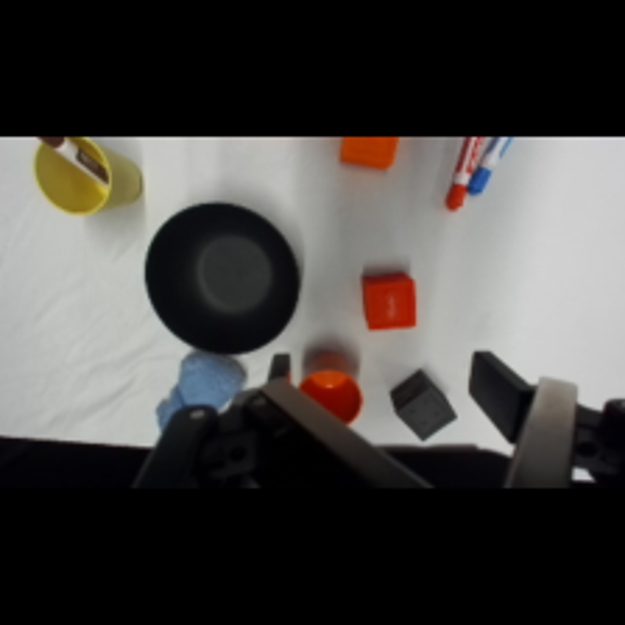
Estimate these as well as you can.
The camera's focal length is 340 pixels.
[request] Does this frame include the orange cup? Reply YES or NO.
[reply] YES.
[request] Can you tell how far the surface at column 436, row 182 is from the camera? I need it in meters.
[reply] The surface at column 436, row 182 appears at a camera distance of 0.405 m.
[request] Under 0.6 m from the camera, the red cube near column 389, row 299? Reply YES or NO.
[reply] YES.
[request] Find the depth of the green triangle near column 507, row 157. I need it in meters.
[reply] I don't see a green triangle.
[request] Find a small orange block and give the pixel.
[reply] column 369, row 152
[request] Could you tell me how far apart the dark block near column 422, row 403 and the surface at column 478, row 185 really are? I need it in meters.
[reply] The distance from the dark block near column 422, row 403 to the surface at column 478, row 185 is 0.271 m.
